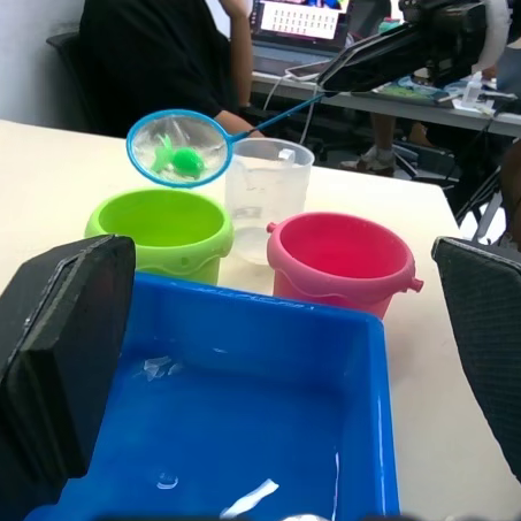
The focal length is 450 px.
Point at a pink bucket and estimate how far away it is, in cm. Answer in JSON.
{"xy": [332, 259], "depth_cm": 39.6}
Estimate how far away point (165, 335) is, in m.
0.32
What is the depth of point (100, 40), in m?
0.88
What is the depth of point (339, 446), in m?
0.28
